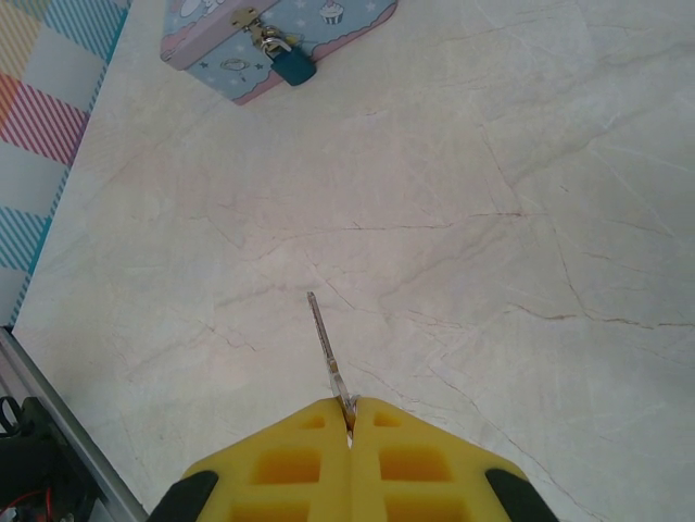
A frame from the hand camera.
Q1. Compute the depth of pixel [529, 370] in camera coordinates.
A1. 7.6 inches

Q2. What is the distance between the camera and the small blue padlock at [291, 65]?
A2. 12.5 inches

Q3. What is the distance between the pale blue tin at [218, 56] and the small blue padlock at [291, 65], measured point to point?
A3. 2.2 inches

Q4. Please tell me the depth of the pale blue tin at [218, 56] as seen from the camera.
A4. 12.7 inches

